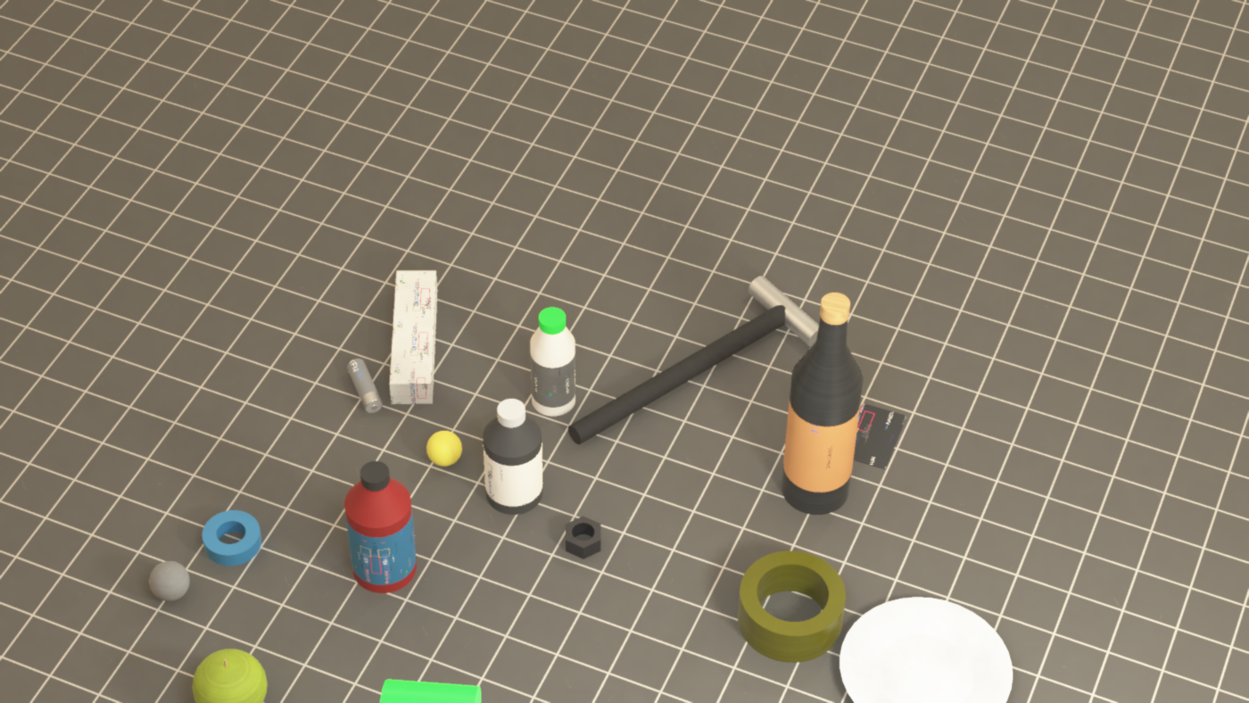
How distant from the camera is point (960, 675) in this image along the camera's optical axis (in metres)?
2.509

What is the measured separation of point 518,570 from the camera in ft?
8.535

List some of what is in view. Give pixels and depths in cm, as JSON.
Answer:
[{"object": "battery", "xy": [365, 385], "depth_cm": 275.2}, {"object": "card", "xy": [877, 435], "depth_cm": 273.6}]

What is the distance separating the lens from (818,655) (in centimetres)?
252.6

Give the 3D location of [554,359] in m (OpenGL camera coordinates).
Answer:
(-0.078, -0.009, -2.681)

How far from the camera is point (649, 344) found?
2.829 m

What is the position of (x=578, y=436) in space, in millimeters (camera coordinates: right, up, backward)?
(-52, -96, -2709)

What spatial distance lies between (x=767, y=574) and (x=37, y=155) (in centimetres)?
113.2

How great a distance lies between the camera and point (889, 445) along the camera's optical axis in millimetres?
2727

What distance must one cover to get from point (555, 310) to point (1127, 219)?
77.7 cm

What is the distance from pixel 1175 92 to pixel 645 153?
0.709 m

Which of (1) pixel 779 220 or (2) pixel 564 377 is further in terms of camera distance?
(1) pixel 779 220

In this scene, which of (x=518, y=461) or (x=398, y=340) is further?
(x=398, y=340)

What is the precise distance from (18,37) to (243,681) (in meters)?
1.157

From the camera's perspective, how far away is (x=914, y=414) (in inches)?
108.66

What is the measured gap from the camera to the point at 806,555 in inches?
100.76

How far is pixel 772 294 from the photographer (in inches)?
112.24

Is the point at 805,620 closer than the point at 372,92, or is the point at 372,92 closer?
the point at 805,620
